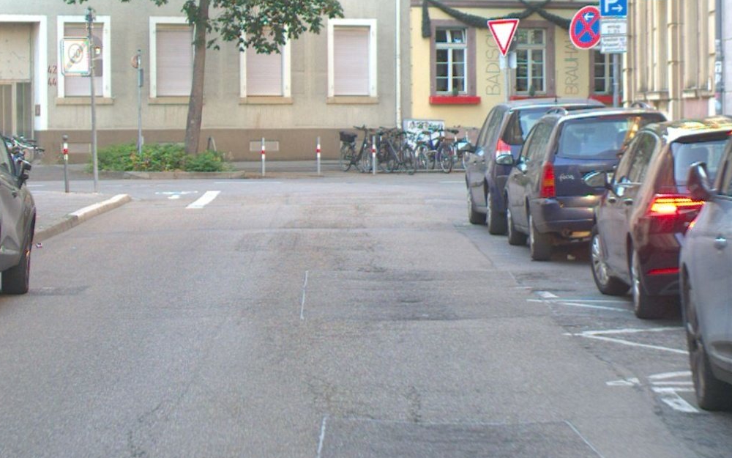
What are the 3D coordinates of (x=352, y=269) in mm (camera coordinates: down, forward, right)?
(382, 23785, -127)

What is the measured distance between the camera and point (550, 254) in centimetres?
2667

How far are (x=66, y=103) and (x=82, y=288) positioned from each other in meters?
43.3

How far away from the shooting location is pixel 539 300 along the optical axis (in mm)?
19585

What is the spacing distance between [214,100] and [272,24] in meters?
4.28

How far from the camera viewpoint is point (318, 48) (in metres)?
67.4

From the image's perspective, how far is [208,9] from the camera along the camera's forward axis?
217 ft

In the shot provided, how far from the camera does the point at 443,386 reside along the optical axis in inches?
544

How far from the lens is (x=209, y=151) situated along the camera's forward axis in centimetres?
6009

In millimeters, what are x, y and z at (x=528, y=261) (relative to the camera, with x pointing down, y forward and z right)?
(326, 24938, 1619)

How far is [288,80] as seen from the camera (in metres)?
67.3

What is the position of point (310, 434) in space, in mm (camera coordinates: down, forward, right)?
(945, 11646, -258)

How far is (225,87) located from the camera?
6032cm

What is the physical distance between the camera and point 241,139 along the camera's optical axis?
66602mm
